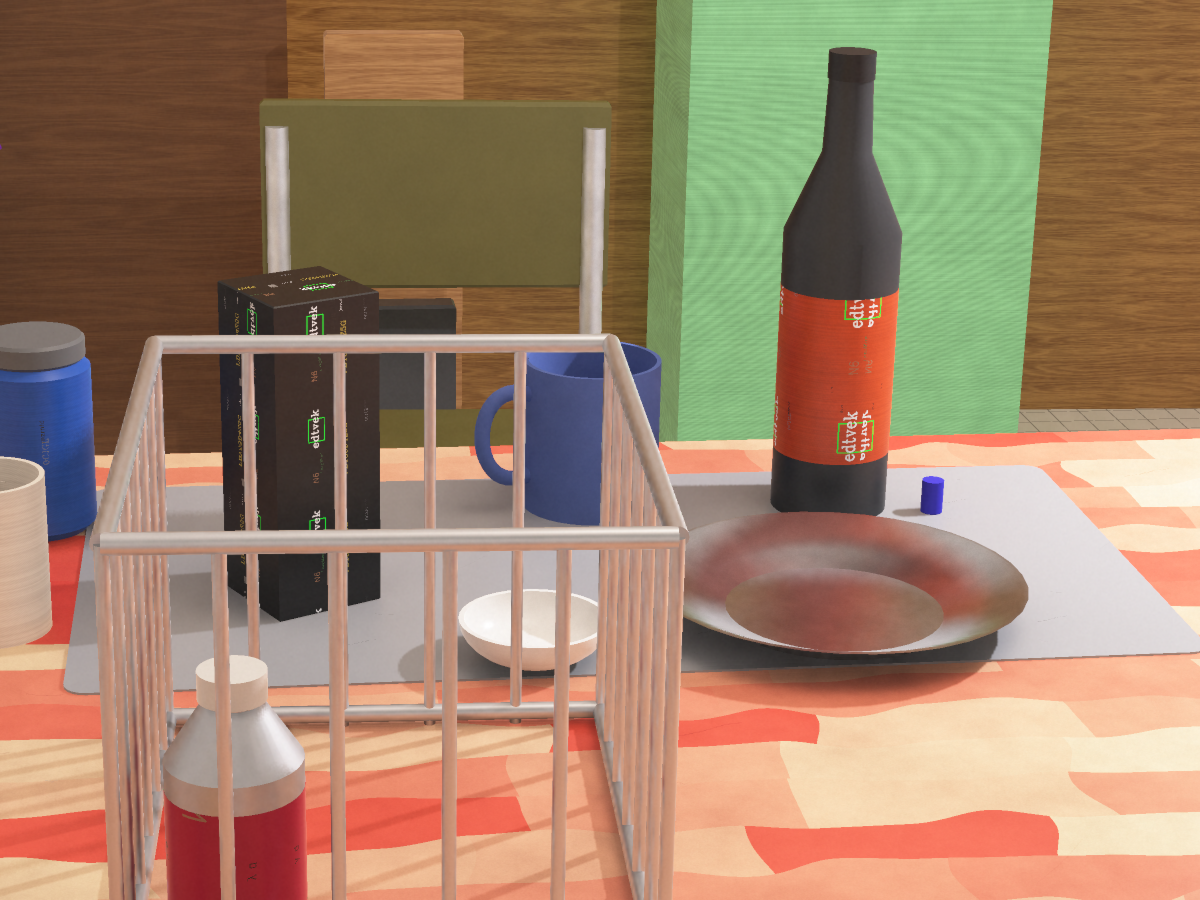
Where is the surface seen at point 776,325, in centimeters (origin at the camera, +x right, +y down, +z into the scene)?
(29.2, -20.6, 407.8)

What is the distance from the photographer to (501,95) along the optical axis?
4.38 metres

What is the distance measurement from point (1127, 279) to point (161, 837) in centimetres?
365.4

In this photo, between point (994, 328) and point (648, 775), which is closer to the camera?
point (648, 775)

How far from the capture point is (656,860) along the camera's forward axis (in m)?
1.08

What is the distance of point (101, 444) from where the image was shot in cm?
371.0

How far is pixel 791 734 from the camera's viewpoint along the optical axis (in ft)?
4.28

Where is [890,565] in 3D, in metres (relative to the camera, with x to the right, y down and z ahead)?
(0.178, 0.071, 1.515)

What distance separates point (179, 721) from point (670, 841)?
0.36 meters

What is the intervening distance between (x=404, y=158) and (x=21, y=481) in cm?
159.5

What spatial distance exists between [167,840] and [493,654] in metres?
0.33

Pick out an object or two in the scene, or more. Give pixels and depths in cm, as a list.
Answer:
- mug [23, 554]: 137.6 cm
- bottle [838, 314]: 155.9 cm

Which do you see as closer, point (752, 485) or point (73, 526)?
point (73, 526)

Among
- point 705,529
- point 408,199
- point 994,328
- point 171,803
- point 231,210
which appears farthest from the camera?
point 994,328

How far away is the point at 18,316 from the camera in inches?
142.86

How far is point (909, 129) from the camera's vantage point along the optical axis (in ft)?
13.13

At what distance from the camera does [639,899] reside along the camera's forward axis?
3.649 feet

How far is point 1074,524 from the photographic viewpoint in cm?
161.3
